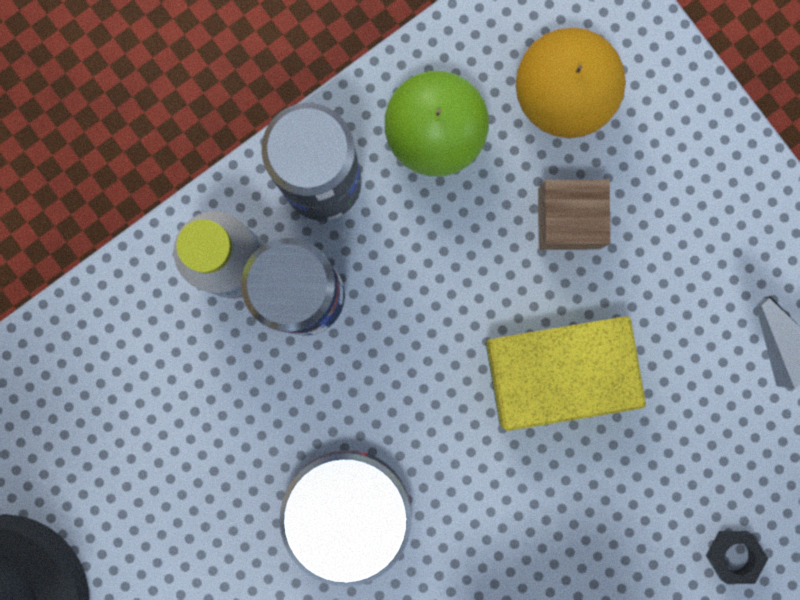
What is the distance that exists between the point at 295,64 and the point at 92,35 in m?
0.273

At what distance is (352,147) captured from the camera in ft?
2.199

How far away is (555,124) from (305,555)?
0.318m

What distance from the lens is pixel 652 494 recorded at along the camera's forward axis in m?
0.791

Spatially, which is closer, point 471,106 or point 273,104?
point 471,106

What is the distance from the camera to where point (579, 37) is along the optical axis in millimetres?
746

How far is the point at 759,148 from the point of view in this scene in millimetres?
802

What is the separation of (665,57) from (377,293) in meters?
0.254

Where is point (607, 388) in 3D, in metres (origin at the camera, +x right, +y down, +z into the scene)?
(0.133, 0.057, 0.756)

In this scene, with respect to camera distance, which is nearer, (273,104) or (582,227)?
(582,227)

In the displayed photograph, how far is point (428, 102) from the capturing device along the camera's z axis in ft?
2.431

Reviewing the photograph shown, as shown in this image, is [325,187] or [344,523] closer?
[325,187]

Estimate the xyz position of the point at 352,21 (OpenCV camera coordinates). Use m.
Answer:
(-0.063, -0.371, 1.574)

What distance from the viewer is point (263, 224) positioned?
2.624 ft

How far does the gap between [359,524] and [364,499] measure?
1.6 cm

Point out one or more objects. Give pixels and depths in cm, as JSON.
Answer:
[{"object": "nut", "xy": [751, 564], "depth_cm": 77.9}, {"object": "can", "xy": [313, 160], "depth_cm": 66.7}]

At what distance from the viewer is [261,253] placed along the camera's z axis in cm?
66.5

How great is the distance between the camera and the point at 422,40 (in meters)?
0.806
